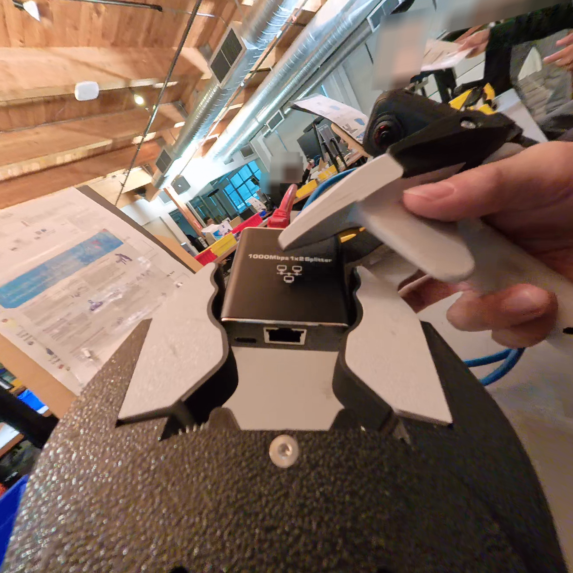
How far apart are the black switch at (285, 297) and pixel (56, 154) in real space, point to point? I'd say 5.05 m.
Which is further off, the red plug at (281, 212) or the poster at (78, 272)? That's the poster.
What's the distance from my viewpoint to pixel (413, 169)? About 0.10 m.
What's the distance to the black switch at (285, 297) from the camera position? The camera is 0.10 m from the black switch at (285, 297).
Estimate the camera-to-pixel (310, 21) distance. Roughly 4.28 m from the viewpoint.
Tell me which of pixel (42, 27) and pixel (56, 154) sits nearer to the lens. It's pixel (42, 27).
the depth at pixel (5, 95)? About 2.32 m from the camera.
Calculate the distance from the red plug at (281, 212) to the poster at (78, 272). approx 0.50 m
